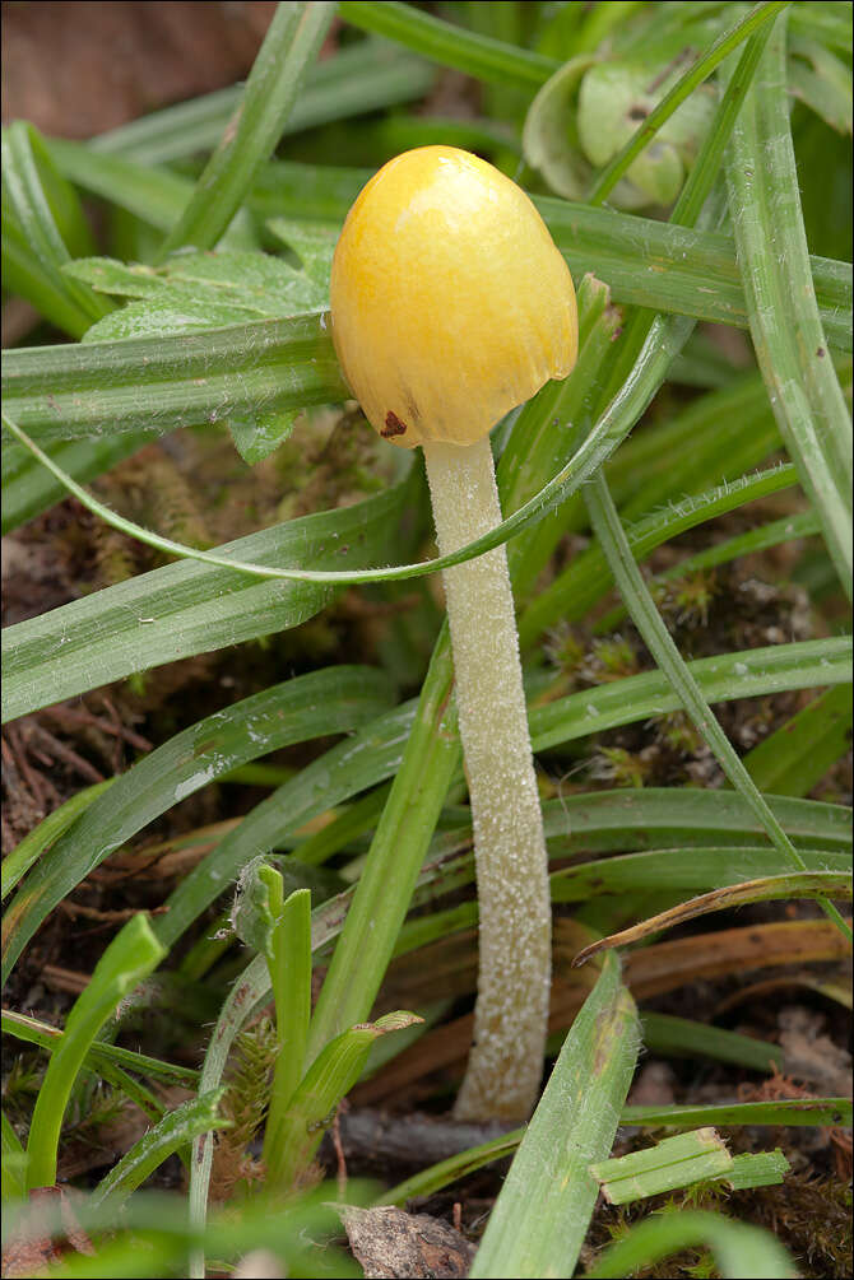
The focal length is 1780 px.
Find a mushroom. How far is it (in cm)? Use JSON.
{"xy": [440, 392], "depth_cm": 11.7}
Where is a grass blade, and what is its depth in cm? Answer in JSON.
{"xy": [391, 860], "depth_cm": 13.9}
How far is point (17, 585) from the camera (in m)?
0.174
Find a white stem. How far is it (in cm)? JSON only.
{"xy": [496, 795], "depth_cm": 13.7}
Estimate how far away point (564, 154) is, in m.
0.172
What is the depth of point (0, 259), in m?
0.174
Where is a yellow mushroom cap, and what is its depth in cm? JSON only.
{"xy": [448, 297], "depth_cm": 11.4}
